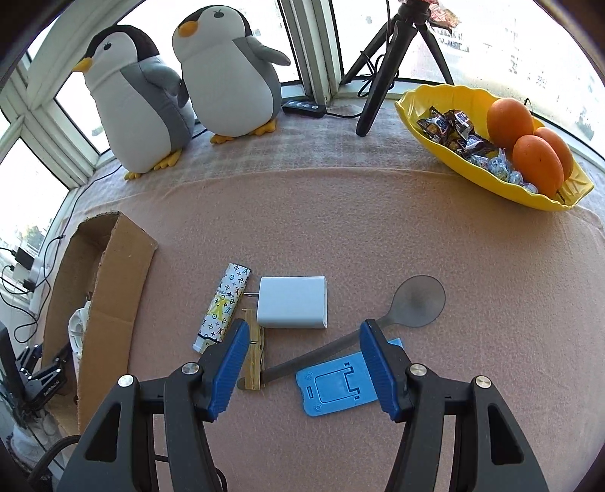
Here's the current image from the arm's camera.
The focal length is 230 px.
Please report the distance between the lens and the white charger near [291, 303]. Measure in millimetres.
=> 156 mm.
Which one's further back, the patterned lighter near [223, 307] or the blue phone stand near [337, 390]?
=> The patterned lighter.
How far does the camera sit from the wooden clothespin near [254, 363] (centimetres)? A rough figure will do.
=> 15 cm.
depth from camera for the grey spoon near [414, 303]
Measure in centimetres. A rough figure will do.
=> 15 cm.
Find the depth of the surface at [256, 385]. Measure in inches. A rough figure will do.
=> 6 in.
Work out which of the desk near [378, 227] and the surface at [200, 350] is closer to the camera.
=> The surface at [200, 350].
